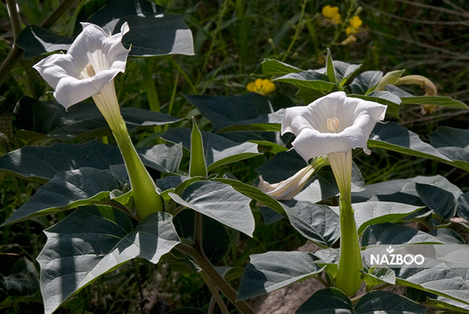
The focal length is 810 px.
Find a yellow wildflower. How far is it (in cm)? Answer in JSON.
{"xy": [261, 86], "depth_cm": 84.5}
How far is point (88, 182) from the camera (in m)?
0.514
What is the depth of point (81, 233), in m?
0.480
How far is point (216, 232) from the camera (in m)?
0.616
